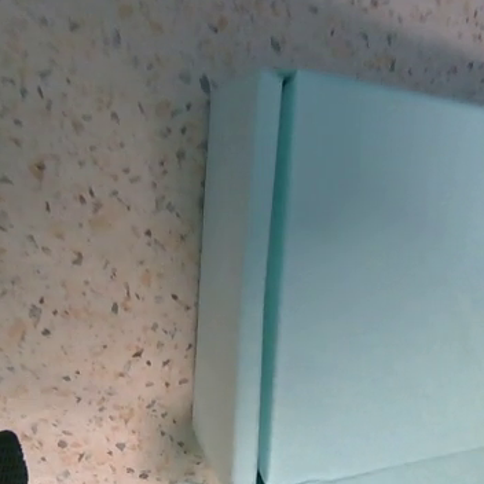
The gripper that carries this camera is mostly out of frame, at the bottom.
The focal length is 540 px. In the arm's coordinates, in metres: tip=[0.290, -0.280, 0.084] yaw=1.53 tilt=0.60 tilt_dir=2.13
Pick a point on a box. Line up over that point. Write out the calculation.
Box: pixel (437, 308)
Going straight down, the gripper lands at: (155, 350)
Gap right in the picture ≈ 0.070 m
Gap up in the picture ≈ 0.014 m
Picture right, in the arm's axes = (cos(yaw), sin(yaw)) = (cos(1.53), sin(1.53)) = (0.041, 0.999)
Picture up, in the arm's axes = (-sin(yaw), cos(yaw)) = (-0.999, 0.041)
Move = gap right × picture right + gap up × picture up = 0.070 × (0.041, 0.999) + 0.014 × (-0.999, 0.041) = (-0.011, 0.071) m
Target = tip + move = (0.290, -0.280) + (-0.011, 0.071) = (0.279, -0.209) m
Distance to move = √((-0.011)² + 0.071²) = 0.072 m
Lined up before moving (within 0.02 m)? 0.072 ≥ 0.02, so no
